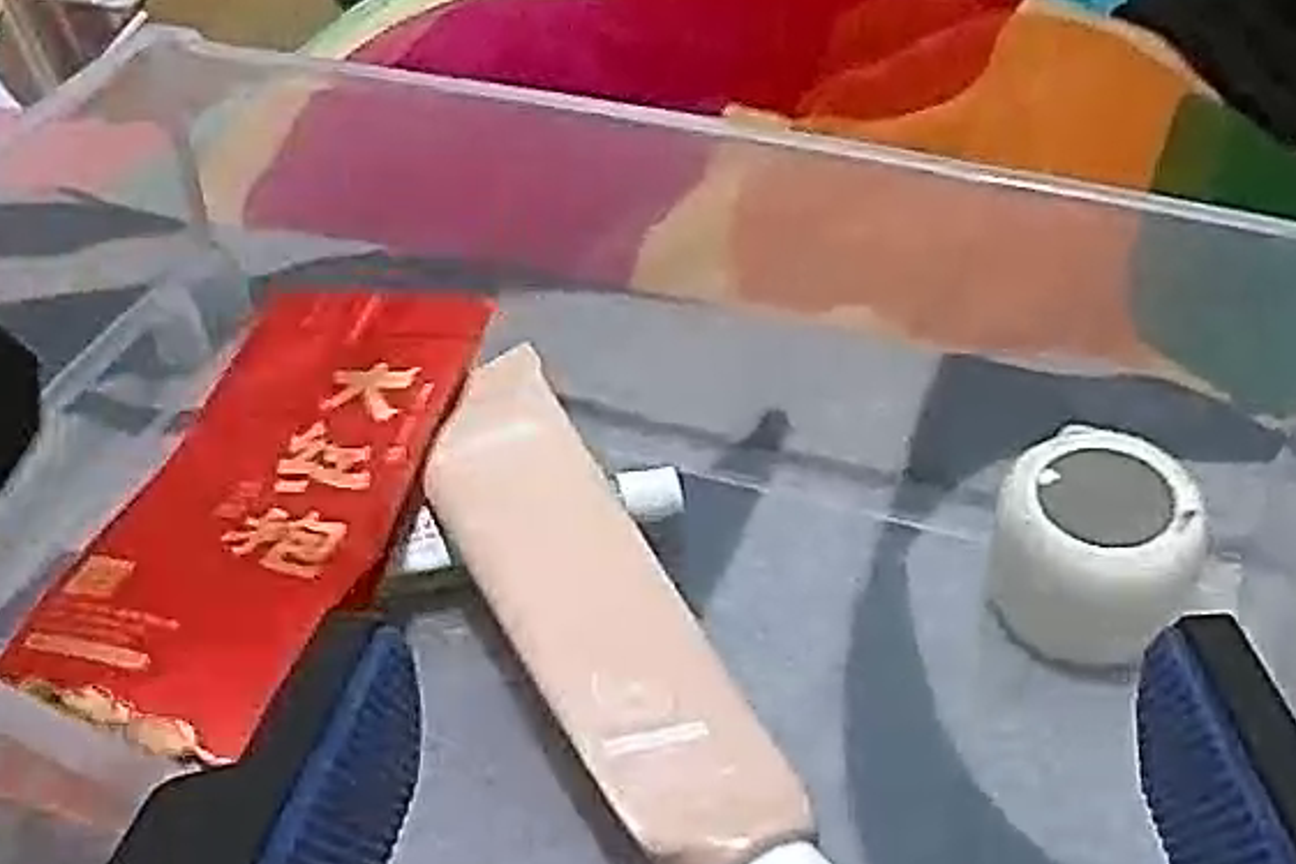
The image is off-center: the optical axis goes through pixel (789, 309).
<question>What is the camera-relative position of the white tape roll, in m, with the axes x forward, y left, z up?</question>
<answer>(0.236, -0.056, -0.043)</answer>
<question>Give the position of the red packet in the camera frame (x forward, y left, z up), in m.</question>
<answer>(0.216, 0.097, -0.055)</answer>
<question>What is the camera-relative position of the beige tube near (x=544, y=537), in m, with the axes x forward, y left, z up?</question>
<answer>(0.243, 0.038, -0.042)</answer>
